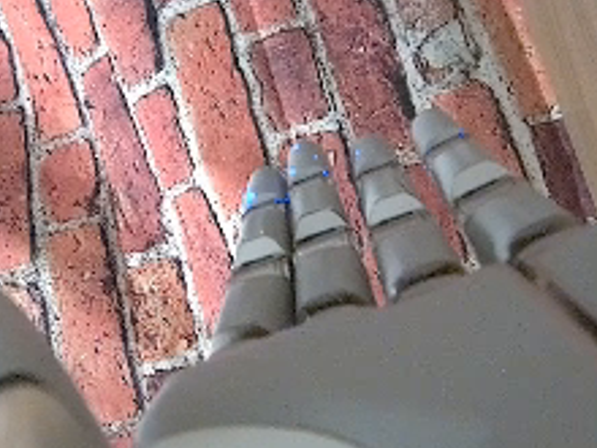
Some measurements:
Query: what depth is the spot at pixel (x=85, y=243) at
Result: 0.591 meters
Query: I want to know how far the spot at pixel (x=245, y=90) is from the camera.
Result: 0.547 meters
Query: So how far away from us is the spot at pixel (x=495, y=1) in this picture?
Result: 0.567 meters
Query: Is the gap between the camera and the spot at pixel (x=120, y=272) smaller than 0.7 meters?
Result: Yes
Query: What's the depth of the spot at pixel (x=191, y=4) in this frame?
Result: 0.559 meters
Query: the spot at pixel (x=465, y=12) further than 1 meter from cam
Result: No
Query: Say the depth of the spot at pixel (x=145, y=99).
Result: 0.564 meters
